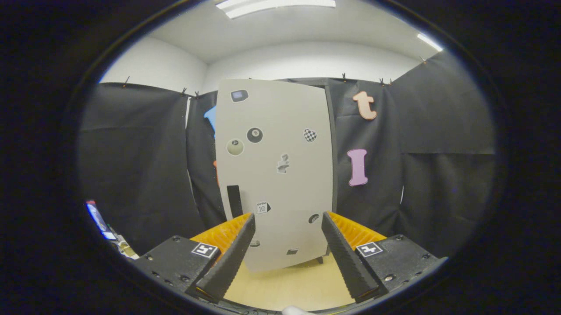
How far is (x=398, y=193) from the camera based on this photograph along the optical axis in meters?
0.865

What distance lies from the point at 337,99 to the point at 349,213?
0.945 metres

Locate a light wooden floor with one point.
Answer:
(285, 286)

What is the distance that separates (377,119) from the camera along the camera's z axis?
0.826 m

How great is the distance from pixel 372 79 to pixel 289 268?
70.23 inches

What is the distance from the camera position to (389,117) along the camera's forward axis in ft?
2.719

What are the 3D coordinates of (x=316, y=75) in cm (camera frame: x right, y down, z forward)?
(30.1, -96.3, 109.7)

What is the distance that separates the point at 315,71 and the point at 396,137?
0.999 m

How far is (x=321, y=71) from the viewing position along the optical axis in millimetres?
1089

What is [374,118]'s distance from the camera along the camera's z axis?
2.734 feet

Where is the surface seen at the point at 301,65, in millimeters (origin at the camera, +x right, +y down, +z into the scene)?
(175, -1143, 1126)

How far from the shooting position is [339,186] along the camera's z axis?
3.003 feet

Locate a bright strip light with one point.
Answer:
[271,5]

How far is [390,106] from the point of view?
0.818m

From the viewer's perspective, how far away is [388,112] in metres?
0.828

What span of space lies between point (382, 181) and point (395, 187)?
6.19 inches
